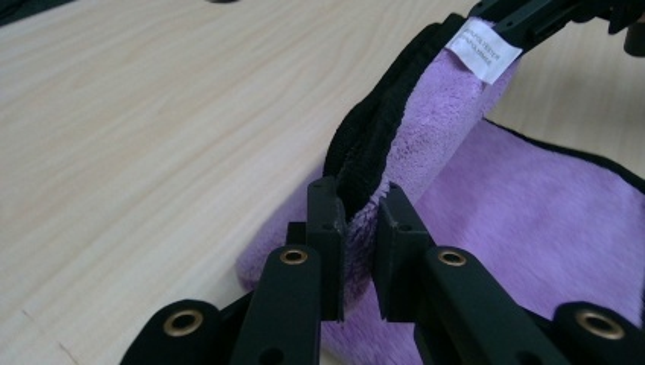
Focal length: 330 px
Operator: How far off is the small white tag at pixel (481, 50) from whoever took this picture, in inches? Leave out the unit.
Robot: 6.4
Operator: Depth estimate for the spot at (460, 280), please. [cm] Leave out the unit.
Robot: 6.3
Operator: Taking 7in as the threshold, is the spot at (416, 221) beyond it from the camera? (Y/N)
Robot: N
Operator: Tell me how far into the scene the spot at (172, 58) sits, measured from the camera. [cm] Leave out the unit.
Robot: 27.7
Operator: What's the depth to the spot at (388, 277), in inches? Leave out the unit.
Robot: 3.0
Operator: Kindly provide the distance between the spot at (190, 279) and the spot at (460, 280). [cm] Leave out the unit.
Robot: 14.4
